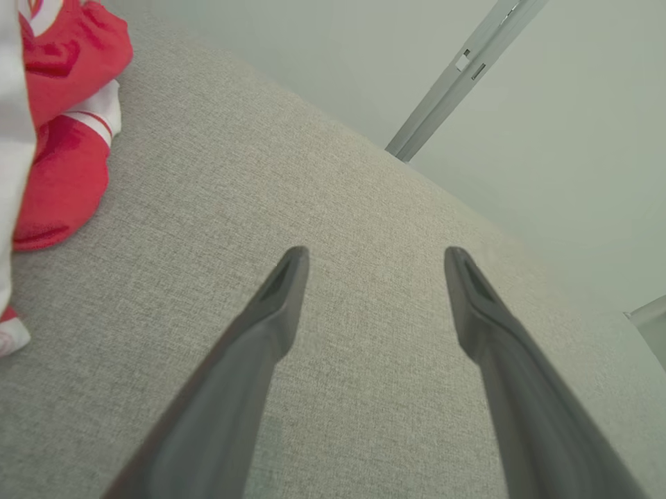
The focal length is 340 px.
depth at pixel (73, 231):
6.5 inches
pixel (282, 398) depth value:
6.9 inches
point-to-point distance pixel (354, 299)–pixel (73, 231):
6.2 inches
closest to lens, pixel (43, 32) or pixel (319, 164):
Pixel (43, 32)
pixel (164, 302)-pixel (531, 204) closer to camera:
Pixel (164, 302)
